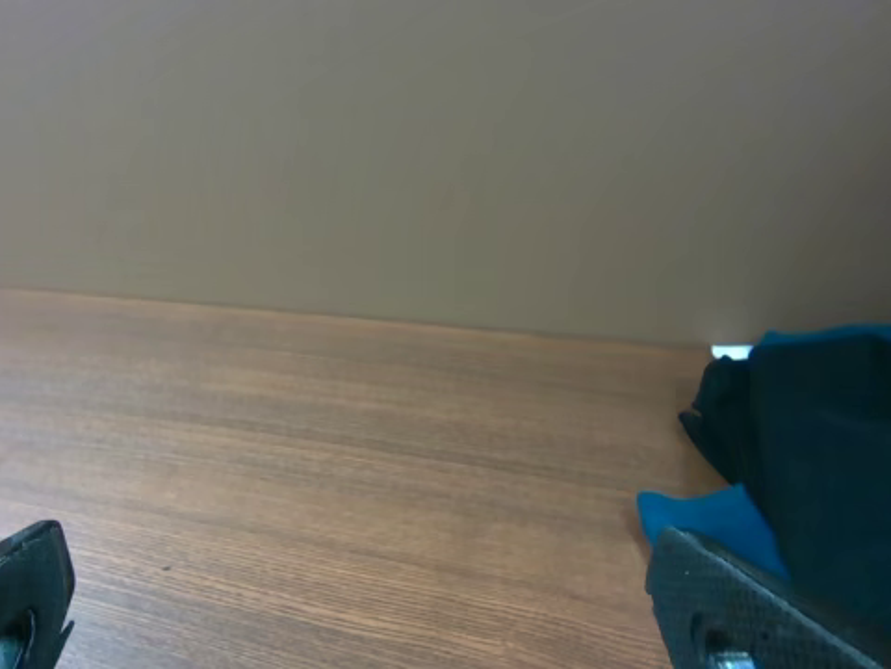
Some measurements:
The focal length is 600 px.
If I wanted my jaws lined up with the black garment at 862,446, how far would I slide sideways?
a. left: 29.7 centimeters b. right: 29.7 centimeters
b. right: 29.7 centimeters
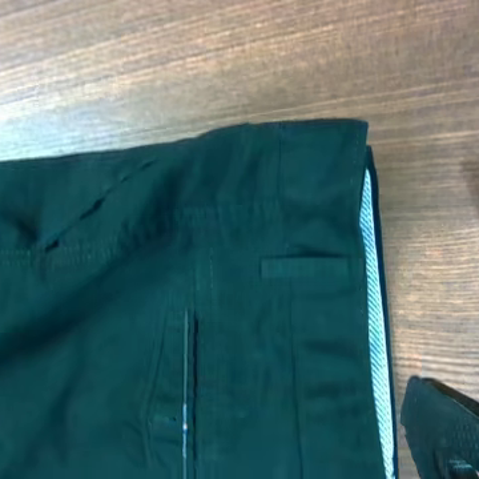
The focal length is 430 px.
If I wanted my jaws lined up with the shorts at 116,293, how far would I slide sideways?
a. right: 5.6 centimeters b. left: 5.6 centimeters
b. left: 5.6 centimeters
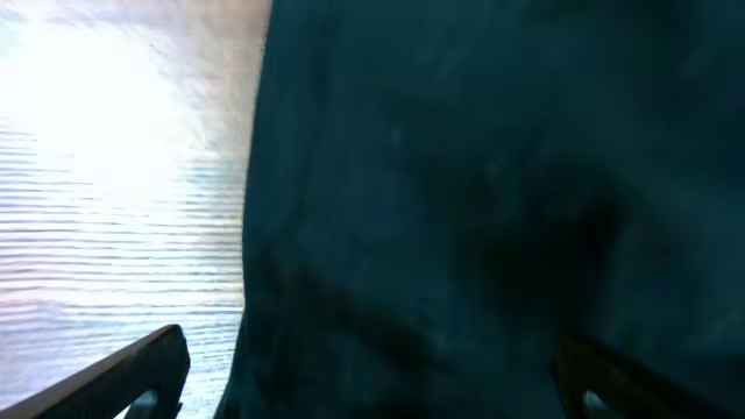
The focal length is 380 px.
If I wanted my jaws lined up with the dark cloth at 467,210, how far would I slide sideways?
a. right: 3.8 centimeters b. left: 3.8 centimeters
a. right: 3.8 centimeters
